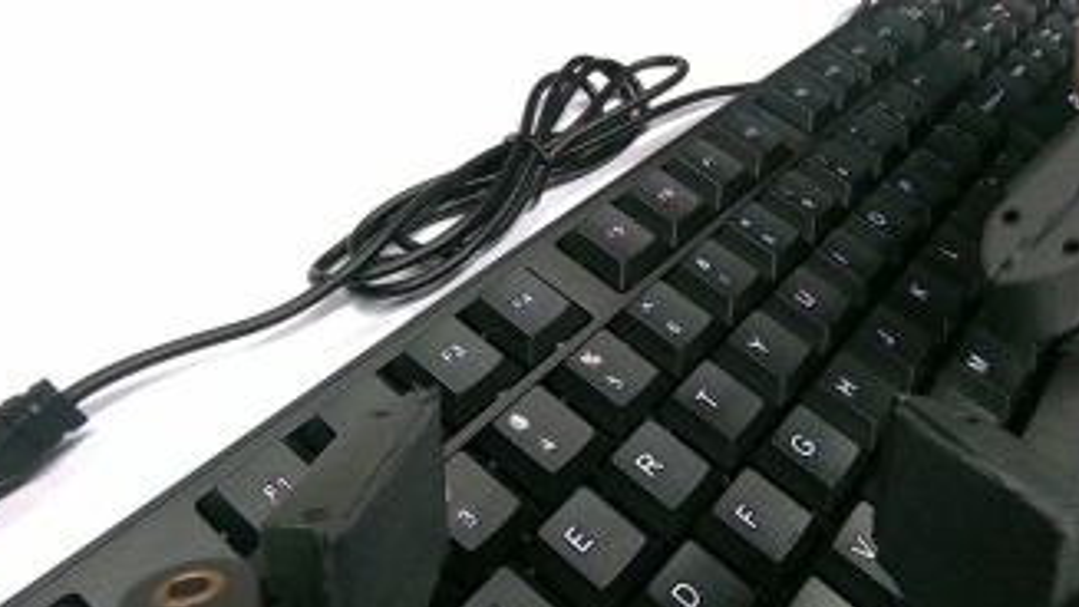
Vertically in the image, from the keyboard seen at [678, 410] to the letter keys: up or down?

down

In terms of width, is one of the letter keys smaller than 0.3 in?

Nope.

